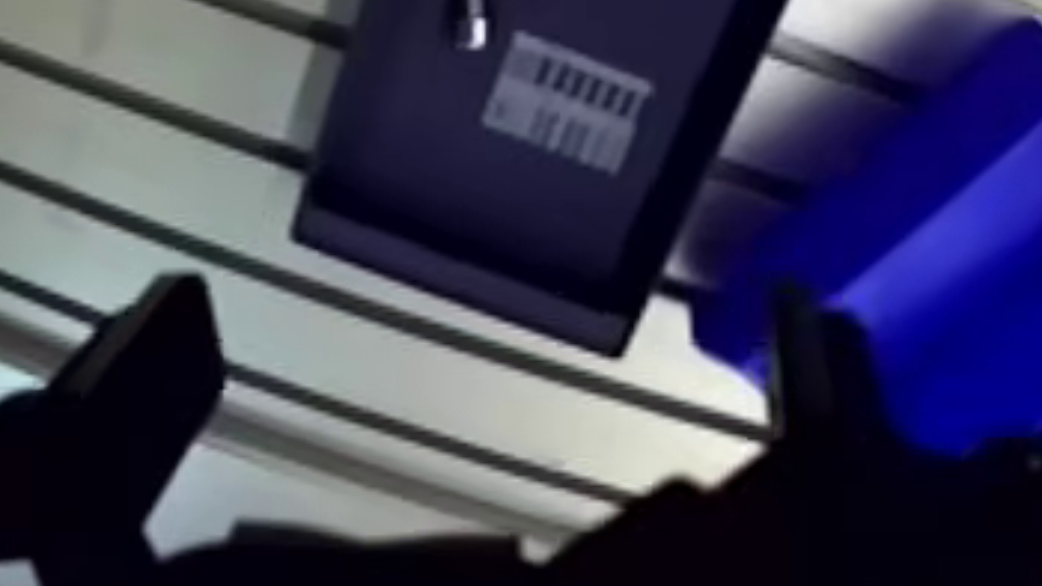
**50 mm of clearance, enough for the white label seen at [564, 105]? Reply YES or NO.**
YES.

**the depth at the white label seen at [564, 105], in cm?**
39.0 cm.

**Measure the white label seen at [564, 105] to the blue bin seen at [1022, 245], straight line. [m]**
0.181 m.

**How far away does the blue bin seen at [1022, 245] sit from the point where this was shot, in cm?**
42.4 cm.

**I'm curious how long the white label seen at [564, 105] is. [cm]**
4.9 cm.

